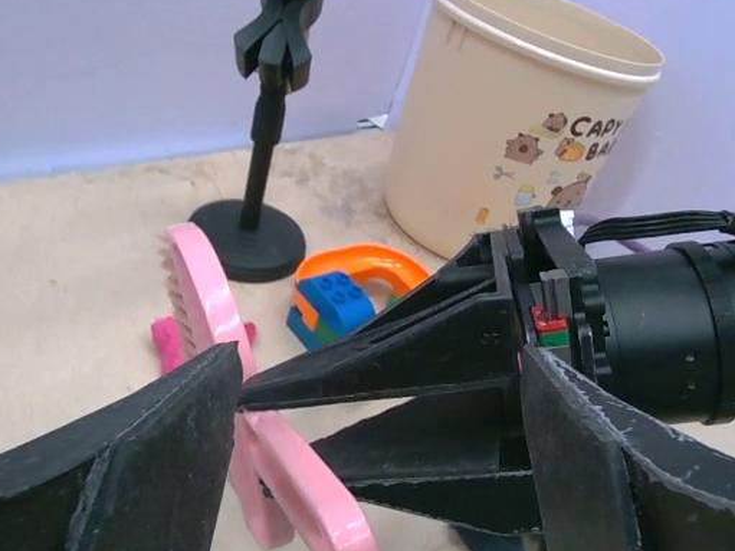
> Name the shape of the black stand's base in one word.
Round
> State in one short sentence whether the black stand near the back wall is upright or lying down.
The black stand is upright.
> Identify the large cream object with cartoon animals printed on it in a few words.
A bin or bucket
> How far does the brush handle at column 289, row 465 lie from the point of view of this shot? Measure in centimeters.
about 15.2 centimeters
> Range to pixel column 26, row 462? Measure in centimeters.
about 8.6 centimeters
